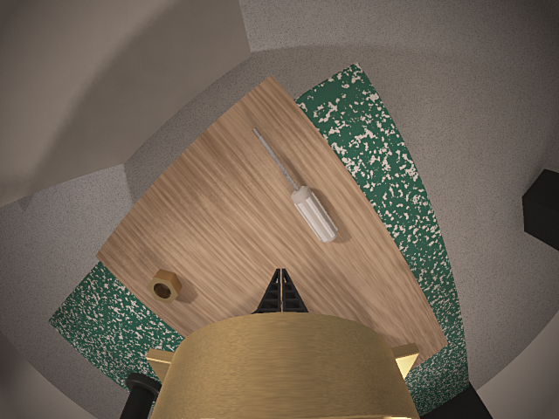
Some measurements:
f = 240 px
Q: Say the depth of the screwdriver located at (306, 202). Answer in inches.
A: 9.6 inches
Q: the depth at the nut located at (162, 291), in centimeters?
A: 28.8 centimeters
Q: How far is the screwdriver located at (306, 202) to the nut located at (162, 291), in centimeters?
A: 22.3 centimeters
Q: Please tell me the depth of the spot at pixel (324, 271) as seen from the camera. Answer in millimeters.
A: 296 millimeters
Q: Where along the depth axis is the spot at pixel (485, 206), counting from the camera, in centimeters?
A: 115.3 centimeters
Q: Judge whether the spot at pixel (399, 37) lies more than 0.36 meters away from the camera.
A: yes
